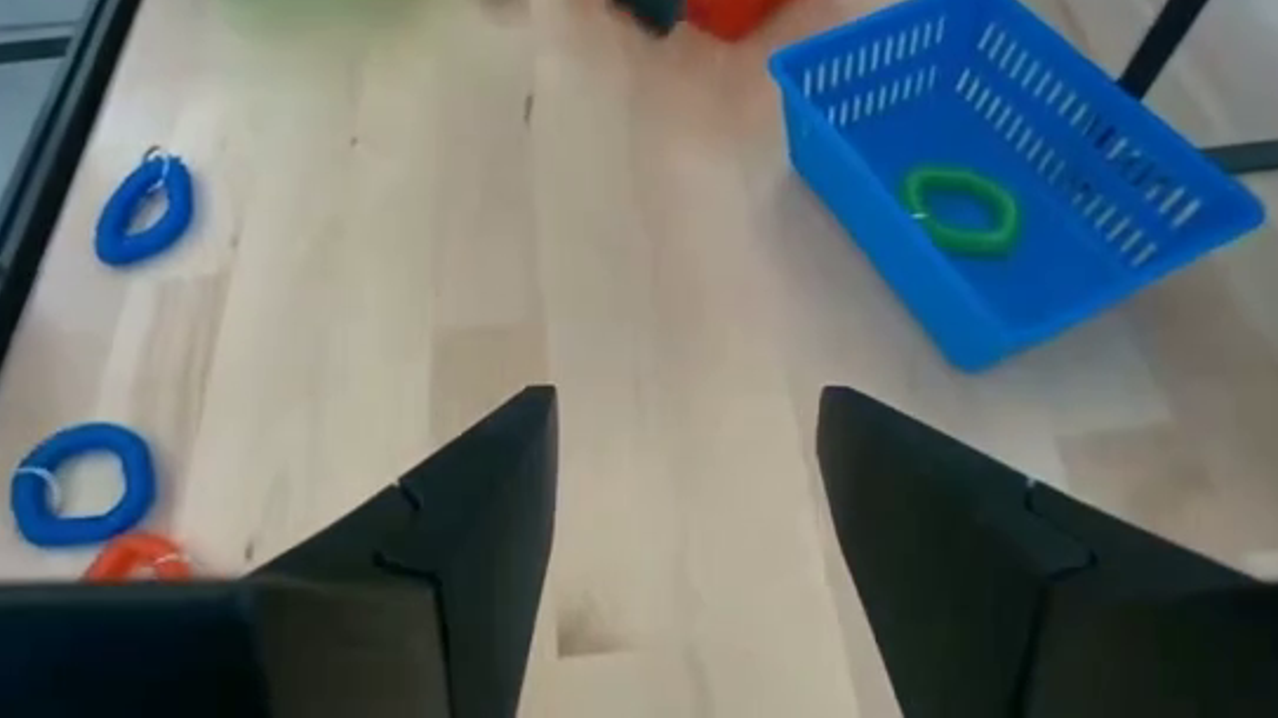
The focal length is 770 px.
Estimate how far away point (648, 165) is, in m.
0.362
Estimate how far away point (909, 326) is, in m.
0.311
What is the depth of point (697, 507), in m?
0.277
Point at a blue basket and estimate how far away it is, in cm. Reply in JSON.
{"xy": [947, 83], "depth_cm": 36.3}
